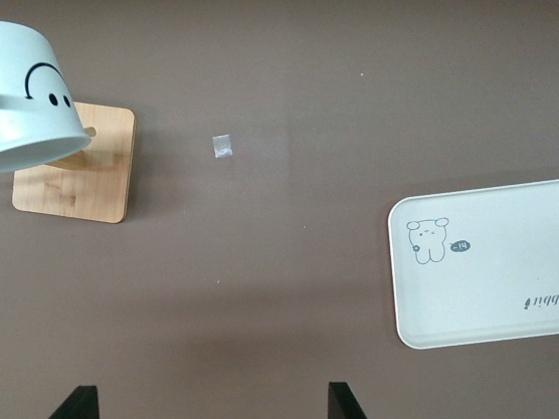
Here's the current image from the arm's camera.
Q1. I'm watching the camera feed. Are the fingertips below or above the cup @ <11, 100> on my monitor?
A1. Below.

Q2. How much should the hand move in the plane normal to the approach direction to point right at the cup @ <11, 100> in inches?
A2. Left 6.0 in and up 6.1 in.

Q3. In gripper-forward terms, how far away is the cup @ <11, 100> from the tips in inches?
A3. 4.8 in.

